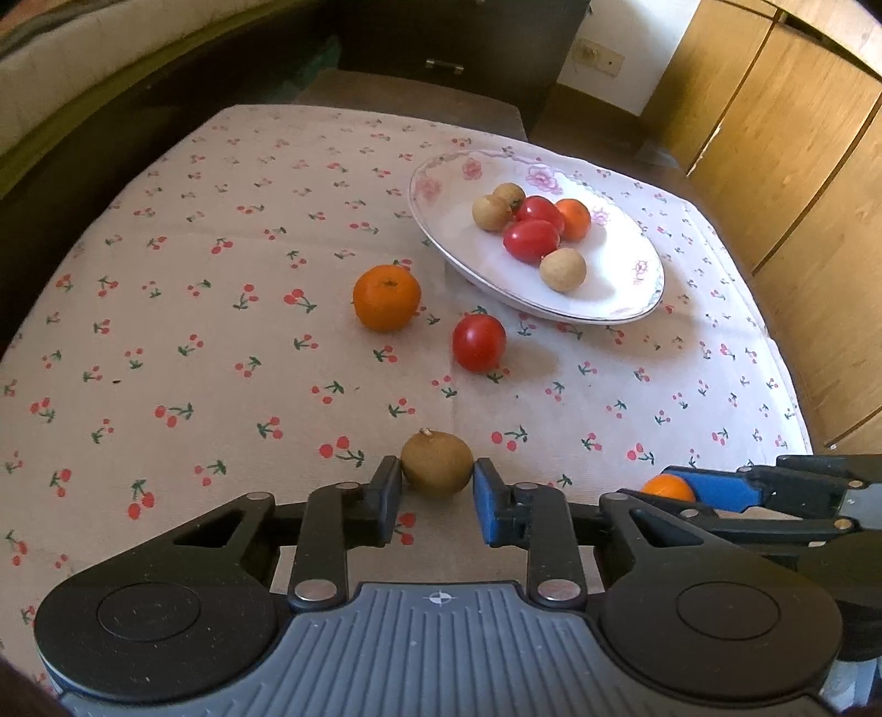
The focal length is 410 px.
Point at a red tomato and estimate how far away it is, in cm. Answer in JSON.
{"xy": [479, 337], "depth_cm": 19.8}
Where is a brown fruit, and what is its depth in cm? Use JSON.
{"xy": [436, 459], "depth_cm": 14.8}
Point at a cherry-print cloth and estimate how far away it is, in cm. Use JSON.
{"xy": [194, 362], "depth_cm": 17.5}
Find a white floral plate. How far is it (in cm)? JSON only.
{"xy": [623, 287], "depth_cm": 26.5}
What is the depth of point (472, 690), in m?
0.040
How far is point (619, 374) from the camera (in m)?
0.238
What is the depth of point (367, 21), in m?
0.689
